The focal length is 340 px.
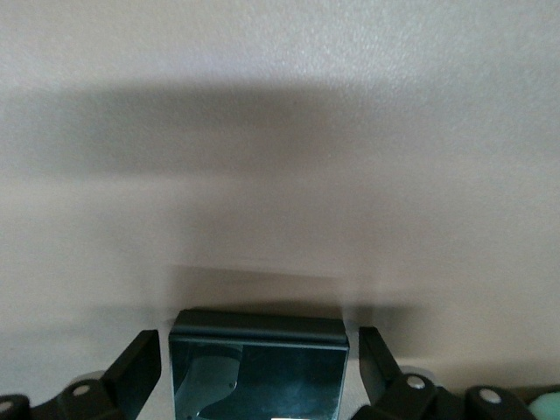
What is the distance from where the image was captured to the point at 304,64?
115mm

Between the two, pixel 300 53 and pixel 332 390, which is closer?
pixel 300 53

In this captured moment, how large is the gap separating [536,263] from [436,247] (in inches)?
1.67

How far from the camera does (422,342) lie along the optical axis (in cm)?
14.9

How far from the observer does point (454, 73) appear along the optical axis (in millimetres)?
114

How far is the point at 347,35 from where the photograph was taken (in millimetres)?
112

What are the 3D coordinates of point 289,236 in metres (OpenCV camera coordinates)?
(0.003, 0.010, 0.135)

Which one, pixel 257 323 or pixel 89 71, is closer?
pixel 89 71

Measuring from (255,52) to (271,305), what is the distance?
10.0cm

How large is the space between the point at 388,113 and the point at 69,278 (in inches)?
5.70

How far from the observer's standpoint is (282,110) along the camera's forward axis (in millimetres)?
120

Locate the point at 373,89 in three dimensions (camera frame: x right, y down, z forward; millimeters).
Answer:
(31, -42, 117)

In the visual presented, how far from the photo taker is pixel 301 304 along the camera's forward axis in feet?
0.47

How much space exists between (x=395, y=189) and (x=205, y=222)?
7.5cm

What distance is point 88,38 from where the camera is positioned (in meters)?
0.11

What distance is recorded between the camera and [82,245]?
13.8 centimetres
